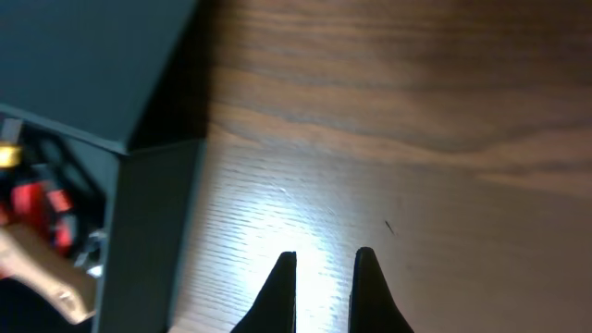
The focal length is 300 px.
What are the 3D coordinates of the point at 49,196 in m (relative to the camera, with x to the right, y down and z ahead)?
(-0.191, 0.025, 0.233)

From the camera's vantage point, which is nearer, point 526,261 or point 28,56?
point 28,56

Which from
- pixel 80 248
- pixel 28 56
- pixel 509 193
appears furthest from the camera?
pixel 80 248

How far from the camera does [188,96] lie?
0.216 m

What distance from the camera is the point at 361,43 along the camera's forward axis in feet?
0.605

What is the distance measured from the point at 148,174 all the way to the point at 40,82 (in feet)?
0.228

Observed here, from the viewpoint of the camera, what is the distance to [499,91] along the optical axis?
17.3 centimetres

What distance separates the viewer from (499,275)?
7.54 inches

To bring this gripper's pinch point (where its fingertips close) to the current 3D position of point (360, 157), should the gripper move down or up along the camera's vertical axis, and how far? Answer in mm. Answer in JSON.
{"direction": "up", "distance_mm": 40}

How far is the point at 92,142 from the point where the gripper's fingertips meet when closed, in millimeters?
115

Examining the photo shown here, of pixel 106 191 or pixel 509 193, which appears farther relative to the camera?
pixel 106 191

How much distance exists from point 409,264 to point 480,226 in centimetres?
5.1

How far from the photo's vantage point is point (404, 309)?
8.27 inches

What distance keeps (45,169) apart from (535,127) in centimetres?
34.0

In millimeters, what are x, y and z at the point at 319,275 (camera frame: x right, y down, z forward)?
(19, 81, 220)

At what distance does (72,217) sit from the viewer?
0.205 m

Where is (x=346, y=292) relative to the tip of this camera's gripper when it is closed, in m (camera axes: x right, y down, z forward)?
(0.039, 0.058, 0.123)

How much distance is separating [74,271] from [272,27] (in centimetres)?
20.7

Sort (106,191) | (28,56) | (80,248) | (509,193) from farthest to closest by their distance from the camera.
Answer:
(106,191) → (80,248) → (509,193) → (28,56)

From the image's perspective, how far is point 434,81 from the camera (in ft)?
0.589

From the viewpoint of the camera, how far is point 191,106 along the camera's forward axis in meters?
0.217

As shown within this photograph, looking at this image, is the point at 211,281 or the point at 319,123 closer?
the point at 319,123

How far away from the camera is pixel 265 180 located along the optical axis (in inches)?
8.48

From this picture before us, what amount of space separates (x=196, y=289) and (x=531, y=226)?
244 mm

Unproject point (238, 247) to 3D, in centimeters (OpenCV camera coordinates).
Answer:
(-4.2, 6.3, 23.1)

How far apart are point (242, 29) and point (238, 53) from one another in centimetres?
1.6

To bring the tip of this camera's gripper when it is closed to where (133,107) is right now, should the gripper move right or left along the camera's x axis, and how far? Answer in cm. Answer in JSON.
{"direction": "left", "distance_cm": 7.7}
